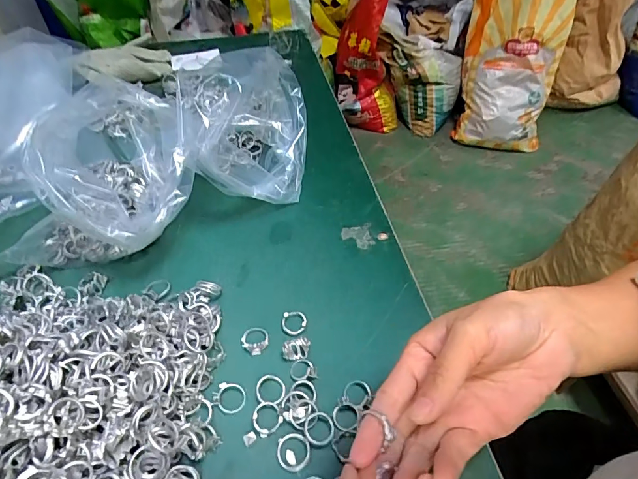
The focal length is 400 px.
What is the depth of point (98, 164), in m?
0.316
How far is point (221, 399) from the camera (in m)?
0.293
